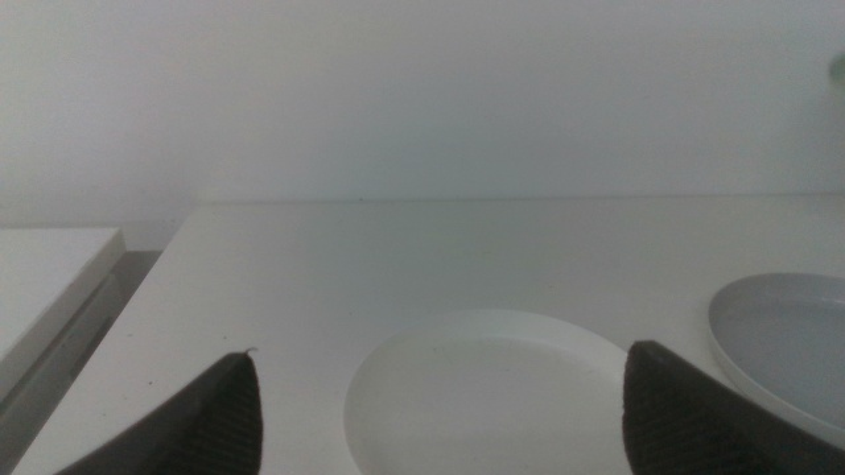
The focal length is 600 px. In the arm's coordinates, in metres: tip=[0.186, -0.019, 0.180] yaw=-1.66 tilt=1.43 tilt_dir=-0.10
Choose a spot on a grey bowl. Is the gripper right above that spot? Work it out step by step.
Grey bowl: pixel (786, 335)
Going straight down, the gripper lands: below the picture
Gap right in the picture: about 0.266 m
Gap up in the picture: about 0.255 m
Picture right, in the arm's axes = (cos(yaw), sin(yaw)) = (cos(-1.66), sin(-1.66)) = (-0.089, -0.996)
Picture up, in the arm's axes = (-sin(yaw), cos(yaw)) = (0.996, -0.089)
Move = gap right * picture right + gap up * picture up = 0.266 * (-0.089, -0.996) + 0.255 * (0.996, -0.089) = (0.230, -0.288) m
Target = tip + move = (0.186, -0.019) + (0.230, -0.288) = (0.416, -0.307) m
Distance to move = sqrt(0.230^2 + (-0.288)^2) = 0.369 m
Lined up (within 0.02 m)? 0.369 >= 0.02, so no
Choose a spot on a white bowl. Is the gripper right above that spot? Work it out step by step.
White bowl: pixel (489, 395)
Going straight down, the gripper lands: below the picture
Gap right in the picture: about 0.046 m
Gap up in the picture: about 0.194 m
Picture right, in the arm's axes = (cos(yaw), sin(yaw)) = (cos(-1.66), sin(-1.66)) = (-0.089, -0.996)
Picture up, in the arm's axes = (-sin(yaw), cos(yaw)) = (0.996, -0.089)
Move = gap right * picture right + gap up * picture up = 0.046 * (-0.089, -0.996) + 0.194 * (0.996, -0.089) = (0.189, -0.063) m
Target = tip + move = (0.186, -0.019) + (0.189, -0.063) = (0.375, -0.082) m
Distance to move = sqrt(0.189^2 + (-0.063)^2) = 0.199 m
Lined up (within 0.02 m)? 0.199 >= 0.02, so no
